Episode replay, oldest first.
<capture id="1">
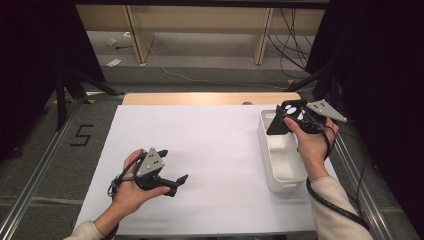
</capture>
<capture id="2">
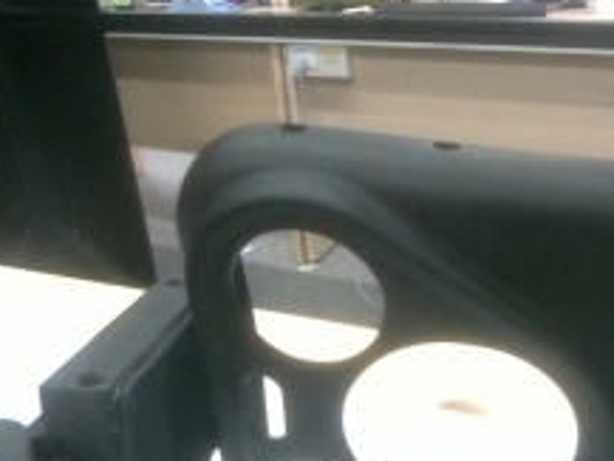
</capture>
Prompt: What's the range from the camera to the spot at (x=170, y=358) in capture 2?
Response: Roughly 8.1 centimeters

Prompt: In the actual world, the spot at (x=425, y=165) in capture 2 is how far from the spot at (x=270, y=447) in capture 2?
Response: Roughly 4.5 centimeters

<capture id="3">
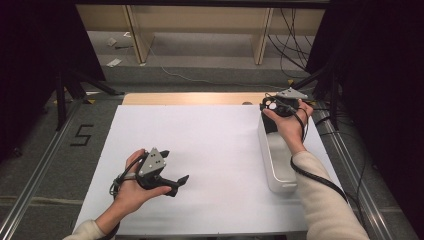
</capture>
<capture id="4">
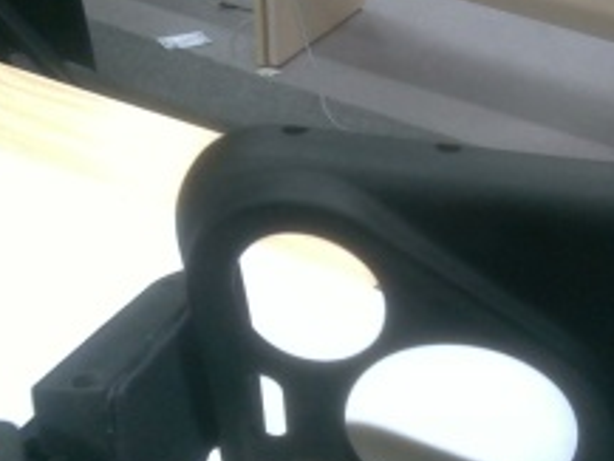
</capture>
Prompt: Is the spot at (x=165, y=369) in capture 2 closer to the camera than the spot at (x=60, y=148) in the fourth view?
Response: Yes

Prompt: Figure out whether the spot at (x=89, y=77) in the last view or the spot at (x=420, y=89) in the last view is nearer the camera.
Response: The spot at (x=89, y=77) in the last view

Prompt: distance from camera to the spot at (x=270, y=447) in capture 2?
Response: Roughly 8.6 centimeters

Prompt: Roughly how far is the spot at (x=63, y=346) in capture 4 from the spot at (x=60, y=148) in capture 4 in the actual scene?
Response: Roughly 17.1 centimeters

